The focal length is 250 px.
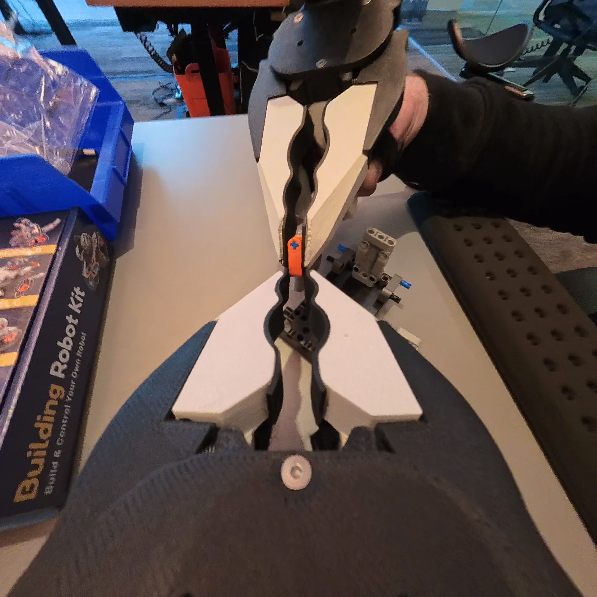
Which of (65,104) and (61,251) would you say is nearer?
(61,251)

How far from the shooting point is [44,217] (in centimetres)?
21.4

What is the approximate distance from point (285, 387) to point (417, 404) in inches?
6.02

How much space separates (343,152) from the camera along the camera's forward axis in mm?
131

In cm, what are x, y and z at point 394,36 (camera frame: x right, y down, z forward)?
(5.1, -14.0, 13.4)

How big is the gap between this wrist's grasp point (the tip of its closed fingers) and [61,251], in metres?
0.19

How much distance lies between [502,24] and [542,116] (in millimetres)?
4013

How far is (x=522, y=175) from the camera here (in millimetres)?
244

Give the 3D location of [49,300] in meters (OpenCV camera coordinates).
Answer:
(-0.175, 0.002, 0.176)

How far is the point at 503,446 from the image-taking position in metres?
0.19

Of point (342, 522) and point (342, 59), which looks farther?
point (342, 59)

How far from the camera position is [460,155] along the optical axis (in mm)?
224

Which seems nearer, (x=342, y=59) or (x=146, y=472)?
(x=146, y=472)

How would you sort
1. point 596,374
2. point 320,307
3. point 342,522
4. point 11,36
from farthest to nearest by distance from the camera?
point 11,36 > point 596,374 > point 320,307 > point 342,522

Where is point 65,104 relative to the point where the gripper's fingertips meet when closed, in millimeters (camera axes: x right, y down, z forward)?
(-250, -192, 117)

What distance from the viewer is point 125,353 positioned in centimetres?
21.6

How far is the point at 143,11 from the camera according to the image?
101.9cm

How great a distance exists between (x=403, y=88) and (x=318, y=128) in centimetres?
5.2

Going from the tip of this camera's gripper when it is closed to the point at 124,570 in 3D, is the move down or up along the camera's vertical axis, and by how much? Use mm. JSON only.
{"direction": "down", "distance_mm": 57}

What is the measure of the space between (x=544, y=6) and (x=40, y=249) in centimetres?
344.2

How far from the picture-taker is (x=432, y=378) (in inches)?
2.85

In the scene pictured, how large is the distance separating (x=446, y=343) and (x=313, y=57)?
0.23 metres

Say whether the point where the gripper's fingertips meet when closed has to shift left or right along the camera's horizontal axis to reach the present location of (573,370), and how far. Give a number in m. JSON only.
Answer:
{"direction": "right", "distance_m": 0.216}

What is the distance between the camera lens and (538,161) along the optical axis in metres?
0.24

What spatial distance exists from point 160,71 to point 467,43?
105.16 inches

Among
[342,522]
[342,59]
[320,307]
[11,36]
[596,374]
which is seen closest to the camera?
[342,522]

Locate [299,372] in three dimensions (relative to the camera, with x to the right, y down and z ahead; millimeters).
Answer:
(1, 63, 212)
